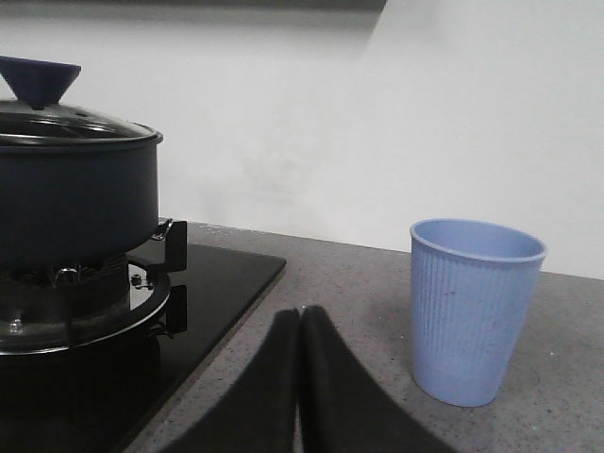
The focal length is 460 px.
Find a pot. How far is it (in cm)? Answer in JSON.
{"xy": [78, 167], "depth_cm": 29.9}
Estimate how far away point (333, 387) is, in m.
0.08
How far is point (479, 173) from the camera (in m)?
0.54
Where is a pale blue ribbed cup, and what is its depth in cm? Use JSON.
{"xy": [475, 269], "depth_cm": 25.9}
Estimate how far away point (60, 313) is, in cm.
33.3
